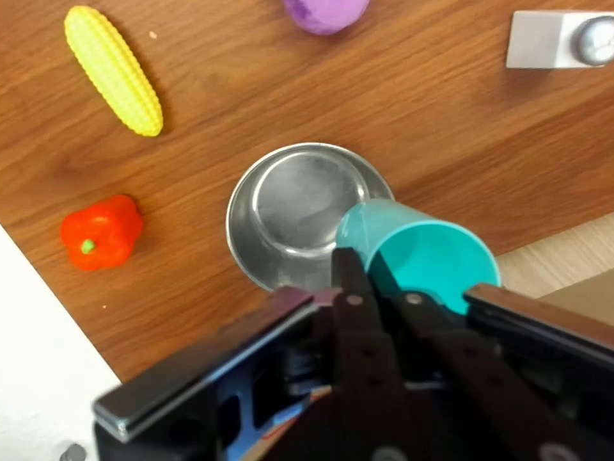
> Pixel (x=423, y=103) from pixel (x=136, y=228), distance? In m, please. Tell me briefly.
The estimated distance from pixel (x=136, y=228) to pixel (x=423, y=103) is 0.23 meters.
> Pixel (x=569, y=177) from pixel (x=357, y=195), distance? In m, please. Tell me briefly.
The estimated distance from pixel (x=357, y=195) to pixel (x=569, y=177) is 0.16 meters.
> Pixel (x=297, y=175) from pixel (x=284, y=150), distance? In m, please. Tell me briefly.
The estimated distance from pixel (x=284, y=150) to pixel (x=297, y=175) is 0.03 meters.
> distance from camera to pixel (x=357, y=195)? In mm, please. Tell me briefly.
Relative to the camera, pixel (x=357, y=195) sits at a depth of 356 millimeters.
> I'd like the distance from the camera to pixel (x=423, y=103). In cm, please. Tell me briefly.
Pixel (x=423, y=103) lies at roughly 34 centimeters from the camera.
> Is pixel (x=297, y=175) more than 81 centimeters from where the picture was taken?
no
